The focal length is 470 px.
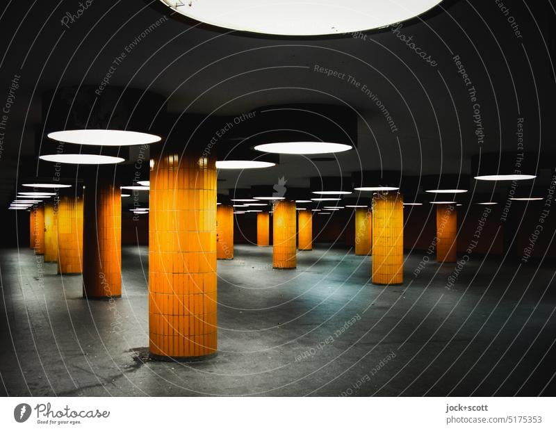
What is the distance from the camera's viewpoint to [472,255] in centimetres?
4169

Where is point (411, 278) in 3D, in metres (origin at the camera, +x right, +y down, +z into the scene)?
(6.91, 3.25, 24.48)

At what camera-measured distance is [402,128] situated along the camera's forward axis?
12.0 m

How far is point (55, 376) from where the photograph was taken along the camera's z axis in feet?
28.4

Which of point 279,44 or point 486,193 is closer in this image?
point 279,44

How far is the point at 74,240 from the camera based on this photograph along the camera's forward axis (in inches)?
980

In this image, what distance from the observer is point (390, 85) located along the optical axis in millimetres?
7973

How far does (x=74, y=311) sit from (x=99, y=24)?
12.1 metres

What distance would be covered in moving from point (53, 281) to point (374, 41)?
21511mm

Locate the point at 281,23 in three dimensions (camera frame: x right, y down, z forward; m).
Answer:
(0.03, -2.10, 5.19)

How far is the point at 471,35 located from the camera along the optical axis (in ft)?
18.1

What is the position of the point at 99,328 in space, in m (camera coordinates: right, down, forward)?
(-4.78, 3.03, 12.72)

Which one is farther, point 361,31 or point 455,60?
point 455,60

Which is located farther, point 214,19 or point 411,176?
point 411,176

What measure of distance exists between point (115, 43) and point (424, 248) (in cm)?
4601

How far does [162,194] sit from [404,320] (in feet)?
27.2

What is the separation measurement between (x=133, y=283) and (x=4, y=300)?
5597mm

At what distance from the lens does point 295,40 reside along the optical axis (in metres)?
5.79

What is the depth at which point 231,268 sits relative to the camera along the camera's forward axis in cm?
2975

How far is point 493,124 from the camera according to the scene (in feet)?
36.4

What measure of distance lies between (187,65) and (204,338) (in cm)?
567

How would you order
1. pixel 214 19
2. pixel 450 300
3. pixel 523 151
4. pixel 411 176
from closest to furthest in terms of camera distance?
pixel 214 19
pixel 523 151
pixel 450 300
pixel 411 176

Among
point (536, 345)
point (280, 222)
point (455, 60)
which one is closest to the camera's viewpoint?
point (455, 60)
